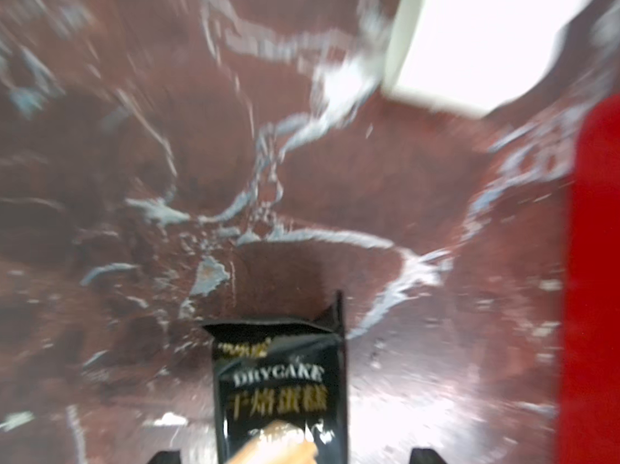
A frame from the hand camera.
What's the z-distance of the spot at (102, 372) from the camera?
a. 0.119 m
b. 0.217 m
a
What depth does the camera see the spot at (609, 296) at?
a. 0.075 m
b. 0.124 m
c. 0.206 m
b
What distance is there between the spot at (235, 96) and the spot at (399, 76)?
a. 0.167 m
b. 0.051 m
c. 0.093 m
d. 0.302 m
b
